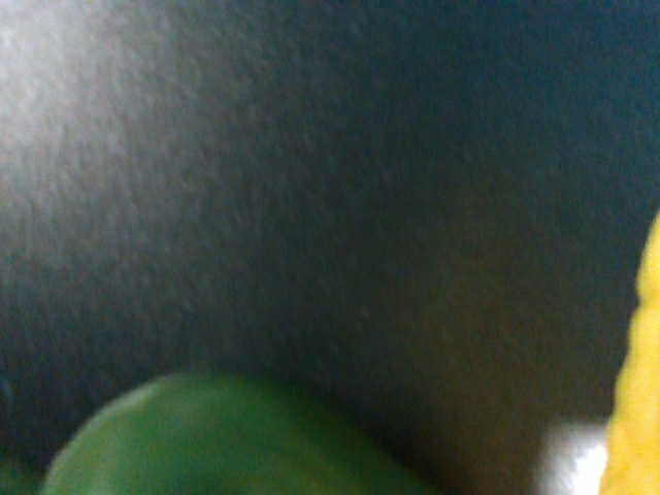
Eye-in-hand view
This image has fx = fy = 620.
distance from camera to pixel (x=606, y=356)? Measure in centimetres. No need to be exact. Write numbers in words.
Eight centimetres

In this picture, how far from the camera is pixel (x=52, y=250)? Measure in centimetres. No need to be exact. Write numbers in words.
Nine centimetres

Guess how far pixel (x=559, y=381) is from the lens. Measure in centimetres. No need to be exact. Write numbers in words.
Eight centimetres

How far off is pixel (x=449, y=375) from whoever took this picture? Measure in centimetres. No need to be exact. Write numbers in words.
Eight centimetres

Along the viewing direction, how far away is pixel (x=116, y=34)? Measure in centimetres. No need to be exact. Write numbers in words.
Eight centimetres

